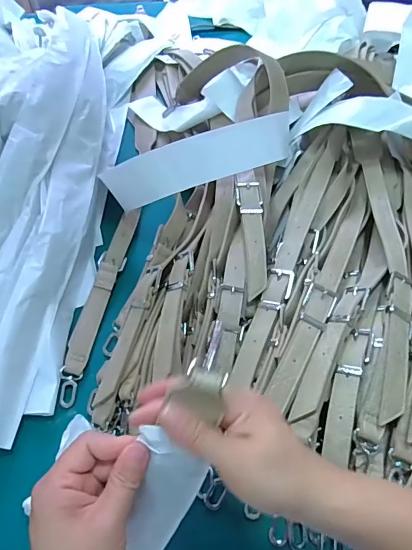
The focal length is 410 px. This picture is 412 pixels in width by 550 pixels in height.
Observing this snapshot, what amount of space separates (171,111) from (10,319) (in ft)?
1.62

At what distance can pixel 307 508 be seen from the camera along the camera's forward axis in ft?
0.81

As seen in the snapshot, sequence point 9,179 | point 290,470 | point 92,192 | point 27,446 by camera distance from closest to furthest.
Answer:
point 290,470
point 27,446
point 9,179
point 92,192

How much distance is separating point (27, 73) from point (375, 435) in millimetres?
620

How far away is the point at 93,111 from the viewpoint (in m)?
0.63

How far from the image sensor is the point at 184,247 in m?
0.50

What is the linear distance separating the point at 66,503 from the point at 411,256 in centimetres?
43.5

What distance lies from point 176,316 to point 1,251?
0.22 meters

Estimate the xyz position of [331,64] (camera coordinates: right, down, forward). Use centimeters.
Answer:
(19.2, -32.2, 63.4)

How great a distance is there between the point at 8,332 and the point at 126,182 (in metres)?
0.25

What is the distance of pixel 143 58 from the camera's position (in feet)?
2.85

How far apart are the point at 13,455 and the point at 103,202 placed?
14.18 inches

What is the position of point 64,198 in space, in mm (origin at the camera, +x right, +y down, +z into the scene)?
(-184, -100, 541)

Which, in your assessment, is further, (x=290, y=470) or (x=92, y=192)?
(x=92, y=192)

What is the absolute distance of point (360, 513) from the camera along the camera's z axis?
9.65 inches

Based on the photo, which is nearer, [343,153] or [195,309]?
[195,309]

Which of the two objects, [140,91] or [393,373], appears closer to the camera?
[393,373]

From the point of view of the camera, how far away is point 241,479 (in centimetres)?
24.6

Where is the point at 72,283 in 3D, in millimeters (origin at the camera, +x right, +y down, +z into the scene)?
(-170, 11, 527)

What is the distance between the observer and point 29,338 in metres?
0.46

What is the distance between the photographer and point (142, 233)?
0.60 metres

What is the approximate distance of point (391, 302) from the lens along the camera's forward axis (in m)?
0.43

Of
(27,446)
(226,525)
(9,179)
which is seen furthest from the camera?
(9,179)
